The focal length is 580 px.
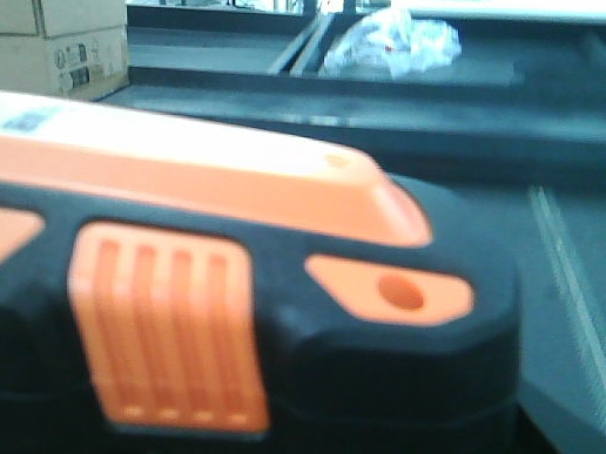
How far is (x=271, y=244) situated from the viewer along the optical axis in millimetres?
68

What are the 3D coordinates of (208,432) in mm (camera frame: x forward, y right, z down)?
(68, -11, 24)

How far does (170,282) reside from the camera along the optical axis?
62 millimetres

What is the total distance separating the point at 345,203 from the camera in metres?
0.08

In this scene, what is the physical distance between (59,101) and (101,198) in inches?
1.43

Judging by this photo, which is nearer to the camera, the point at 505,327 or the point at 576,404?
the point at 505,327

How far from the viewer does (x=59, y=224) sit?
2.52 inches

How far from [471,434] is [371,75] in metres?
1.42

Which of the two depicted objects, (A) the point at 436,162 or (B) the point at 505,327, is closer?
(B) the point at 505,327

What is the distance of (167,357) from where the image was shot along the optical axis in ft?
0.21

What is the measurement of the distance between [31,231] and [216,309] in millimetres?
22

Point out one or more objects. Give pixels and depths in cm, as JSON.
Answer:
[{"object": "scanner gun", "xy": [196, 306], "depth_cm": 6.1}]

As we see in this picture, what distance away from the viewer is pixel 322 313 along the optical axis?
0.203 ft

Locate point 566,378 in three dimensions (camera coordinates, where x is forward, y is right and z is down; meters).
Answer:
(0.506, 0.222, 0.128)

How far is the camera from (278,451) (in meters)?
0.07

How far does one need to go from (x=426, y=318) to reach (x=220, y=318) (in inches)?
0.88

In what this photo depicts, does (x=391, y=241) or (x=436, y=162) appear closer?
(x=391, y=241)

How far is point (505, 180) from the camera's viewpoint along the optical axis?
78.2 centimetres
